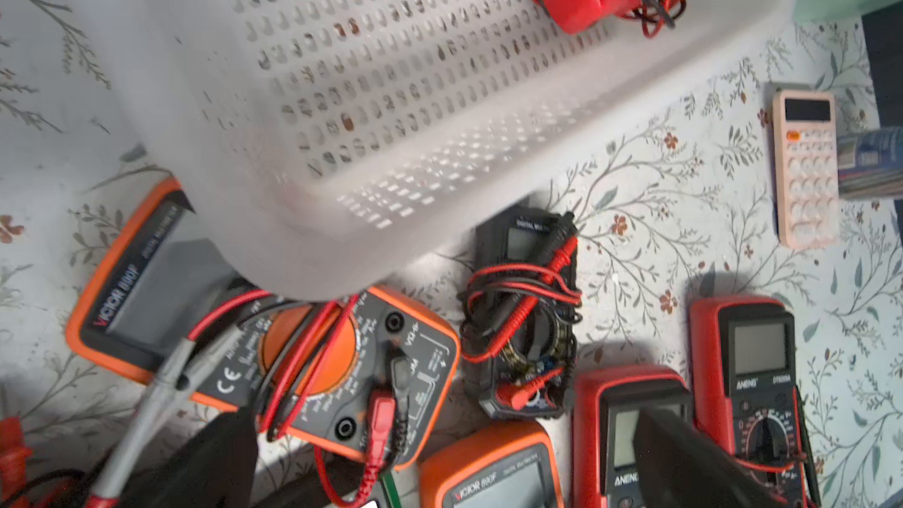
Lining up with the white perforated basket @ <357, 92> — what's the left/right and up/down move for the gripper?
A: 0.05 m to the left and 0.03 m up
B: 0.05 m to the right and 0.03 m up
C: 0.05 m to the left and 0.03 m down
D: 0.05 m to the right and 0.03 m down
A: 0.05 m to the left and 0.03 m up
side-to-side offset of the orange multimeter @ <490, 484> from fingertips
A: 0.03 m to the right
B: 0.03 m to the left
A: 0.03 m to the right
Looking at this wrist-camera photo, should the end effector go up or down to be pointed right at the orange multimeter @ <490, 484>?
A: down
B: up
A: down
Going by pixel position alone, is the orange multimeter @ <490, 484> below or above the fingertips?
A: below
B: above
A: below
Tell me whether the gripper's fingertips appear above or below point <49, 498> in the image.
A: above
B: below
A: above
